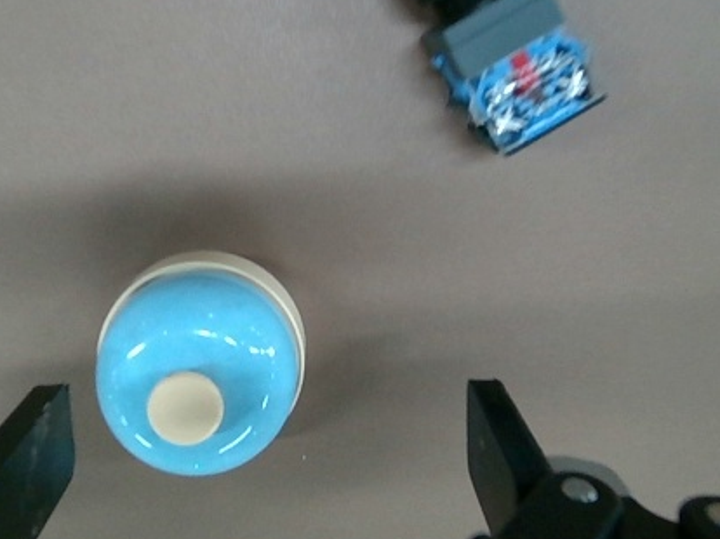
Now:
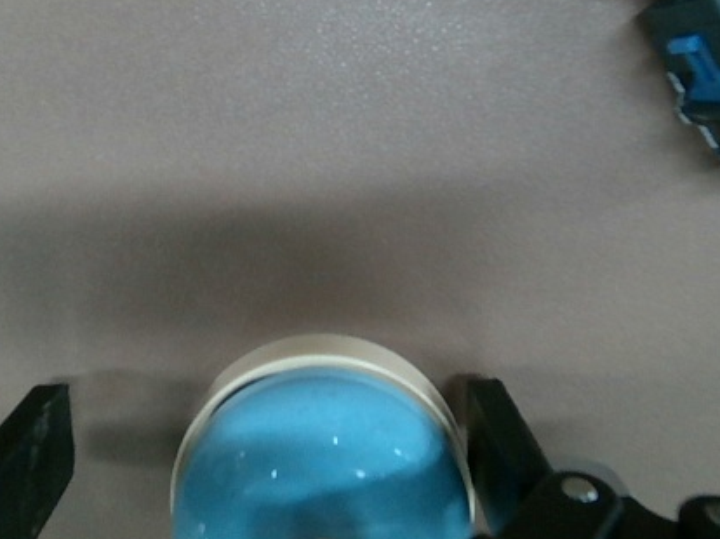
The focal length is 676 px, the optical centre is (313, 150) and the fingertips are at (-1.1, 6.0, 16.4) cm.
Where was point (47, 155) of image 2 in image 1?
[5, 118]
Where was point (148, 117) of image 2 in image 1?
[80, 93]
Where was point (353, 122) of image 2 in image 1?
[223, 102]
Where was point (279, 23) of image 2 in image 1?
[174, 31]
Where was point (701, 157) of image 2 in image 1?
[460, 137]
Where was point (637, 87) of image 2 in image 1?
[419, 87]
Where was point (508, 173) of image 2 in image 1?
[331, 143]
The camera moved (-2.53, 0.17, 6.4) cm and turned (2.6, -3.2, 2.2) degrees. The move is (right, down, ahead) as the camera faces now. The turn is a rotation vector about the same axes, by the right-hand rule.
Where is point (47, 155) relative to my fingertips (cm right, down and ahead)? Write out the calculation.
Match in image 1: (5, 118)
Lens distortion: small
With the camera's turn undone = (5, 118) rotated by (-2.6, 3.2, -2.2) degrees = (49, 160)
Shift in y = 160 - 155 = 5 px, too small to triangulate
Depth ~ 14.8 cm
Right of the camera = (x - centre x) * depth / focal length = (47 - 313) * 14.8 / 676 = -5.8 cm
Down from the camera = (y - centre y) * depth / focal length = (155 - 150) * 14.8 / 676 = 0.1 cm
From the fingertips = (right, down, depth) - fingertips = (-5.8, 0.1, 14.8) - (-1.1, 6.0, 16.4) = (-4.7, -5.9, -1.6) cm
Between the fingers? no
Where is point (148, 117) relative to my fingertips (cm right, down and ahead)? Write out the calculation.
Match in image 1: (80, 93)
Lens distortion: small, but there's too little parallax to triangulate reliably
Depth ~ 14.7 cm
Right of the camera = (x - centre x) * depth / focal length = (148 - 313) * 14.7 / 676 = -3.6 cm
Down from the camera = (y - centre y) * depth / focal length = (117 - 150) * 14.7 / 676 = -0.7 cm
From the fingertips = (right, down, depth) - fingertips = (-3.6, -0.7, 14.7) - (-1.1, 6.0, 16.4) = (-2.5, -6.7, -1.7) cm
Between the fingers? no
